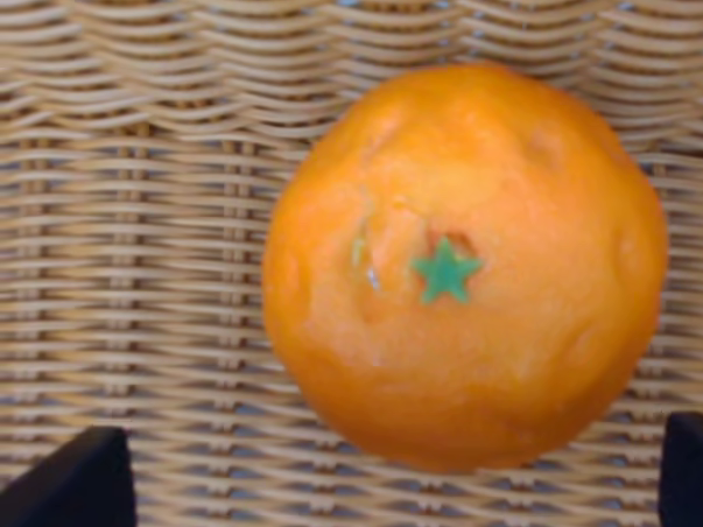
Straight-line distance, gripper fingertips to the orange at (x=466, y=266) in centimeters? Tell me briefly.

About 3.5 cm from the orange at (x=466, y=266).

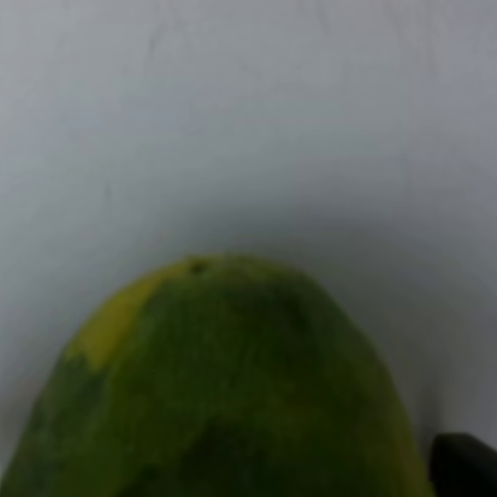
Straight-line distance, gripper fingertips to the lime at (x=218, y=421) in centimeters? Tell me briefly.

About 4.1 cm from the lime at (x=218, y=421).

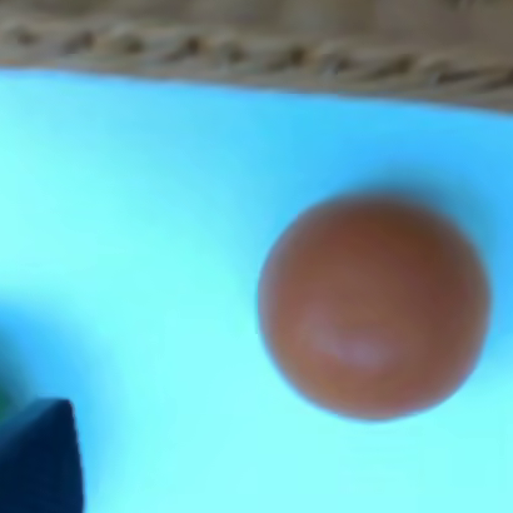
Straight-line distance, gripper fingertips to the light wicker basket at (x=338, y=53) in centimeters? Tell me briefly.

About 8.9 cm from the light wicker basket at (x=338, y=53).

